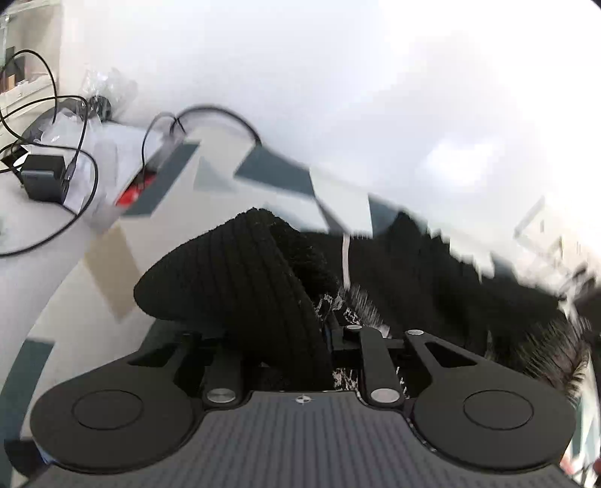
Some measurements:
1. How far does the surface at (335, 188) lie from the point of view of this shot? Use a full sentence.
The surface at (335, 188) sits 40.6 cm from the camera.
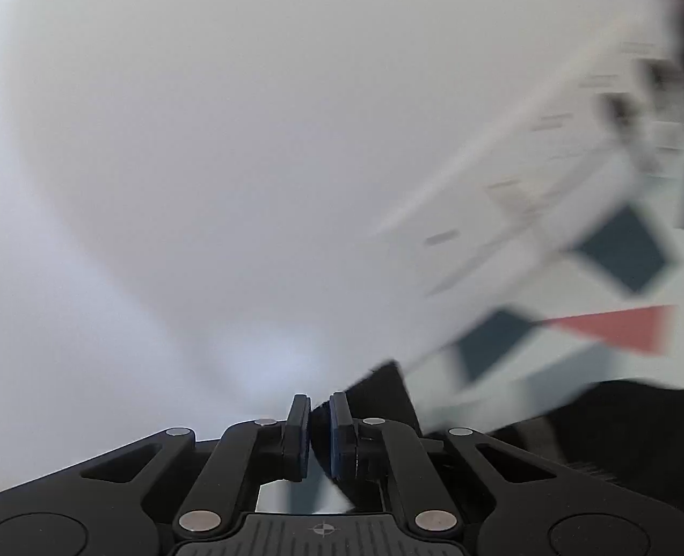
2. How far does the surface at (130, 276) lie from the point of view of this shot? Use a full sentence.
The surface at (130, 276) sits 39.5 cm from the camera.
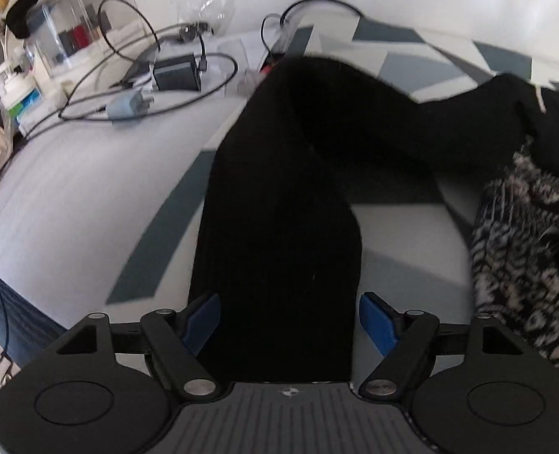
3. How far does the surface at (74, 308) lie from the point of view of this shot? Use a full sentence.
The surface at (74, 308) sits 17.2 cm from the camera.
